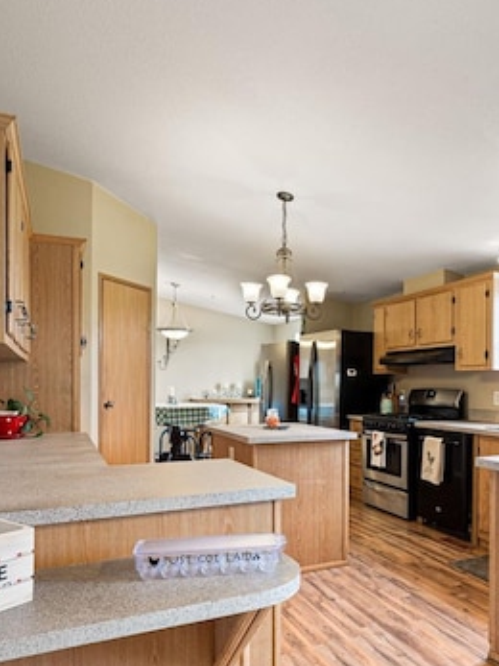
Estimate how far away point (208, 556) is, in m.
1.18
